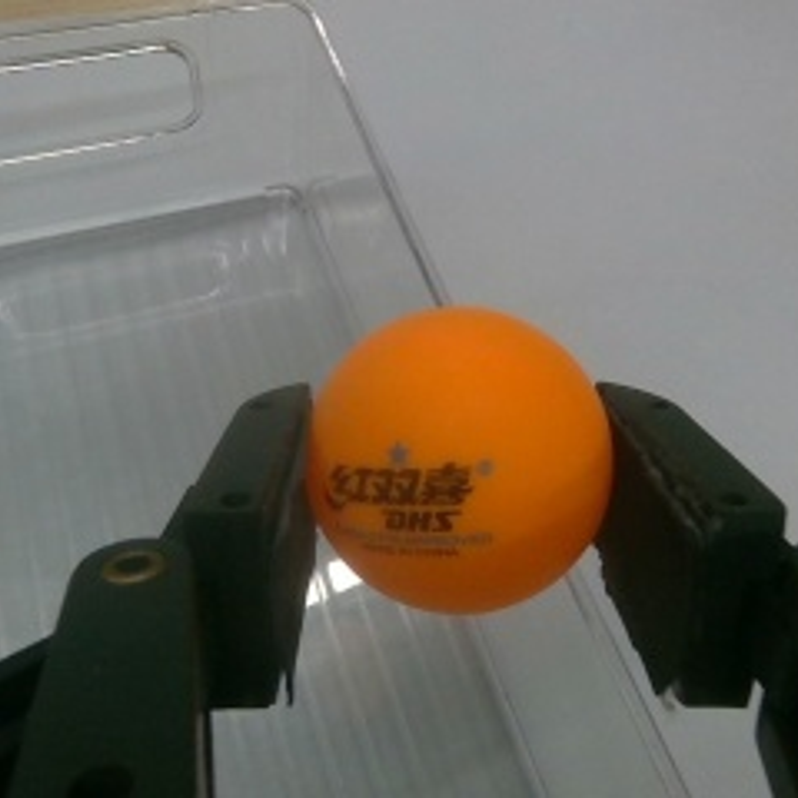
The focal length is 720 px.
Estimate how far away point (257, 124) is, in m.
0.283
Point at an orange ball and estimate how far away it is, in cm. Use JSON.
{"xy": [457, 480], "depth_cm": 7.0}
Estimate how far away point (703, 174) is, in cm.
29.6
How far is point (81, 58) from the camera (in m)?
0.194
